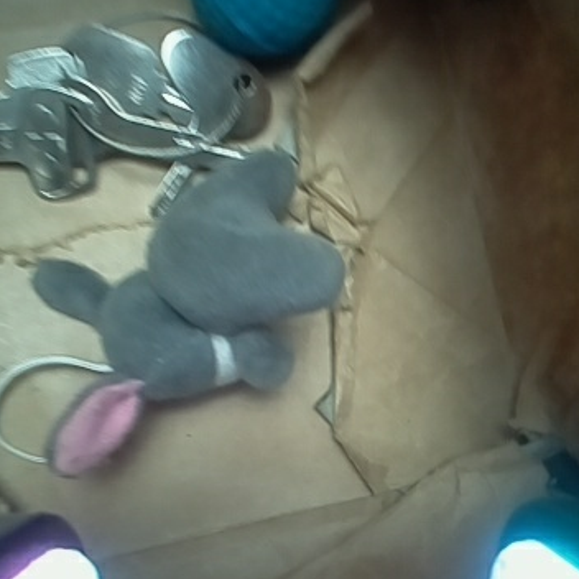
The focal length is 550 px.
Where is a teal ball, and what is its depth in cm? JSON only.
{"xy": [260, 0], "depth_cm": 13.5}
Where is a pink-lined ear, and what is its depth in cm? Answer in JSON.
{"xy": [96, 428], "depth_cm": 13.4}
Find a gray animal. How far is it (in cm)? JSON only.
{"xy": [213, 296], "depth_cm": 12.8}
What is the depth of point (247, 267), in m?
0.13
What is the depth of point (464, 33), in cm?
15.6
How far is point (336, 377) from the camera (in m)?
0.16
